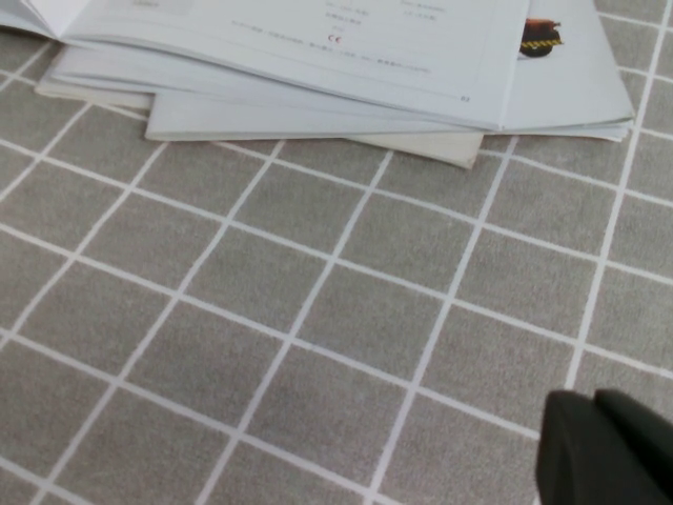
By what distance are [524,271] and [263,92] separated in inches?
5.66

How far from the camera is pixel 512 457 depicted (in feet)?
0.72

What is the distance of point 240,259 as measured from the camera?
26.6 centimetres

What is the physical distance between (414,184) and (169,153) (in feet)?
0.37

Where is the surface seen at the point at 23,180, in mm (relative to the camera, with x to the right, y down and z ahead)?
(-139, -39, 288)

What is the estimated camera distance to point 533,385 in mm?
234

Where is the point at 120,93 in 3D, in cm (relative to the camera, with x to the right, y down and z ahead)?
(-10.3, -8.4, 31.0)

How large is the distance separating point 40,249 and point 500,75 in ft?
0.73

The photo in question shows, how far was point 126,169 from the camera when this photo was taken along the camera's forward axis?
292 millimetres

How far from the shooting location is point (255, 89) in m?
0.30

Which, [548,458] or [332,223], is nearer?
[548,458]

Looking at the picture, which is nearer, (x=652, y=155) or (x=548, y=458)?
(x=548, y=458)

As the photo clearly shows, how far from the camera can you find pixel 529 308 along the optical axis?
0.828 ft

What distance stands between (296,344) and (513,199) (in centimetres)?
11.7

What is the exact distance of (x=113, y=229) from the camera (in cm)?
27.4

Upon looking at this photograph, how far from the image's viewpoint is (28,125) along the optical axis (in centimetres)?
30.6
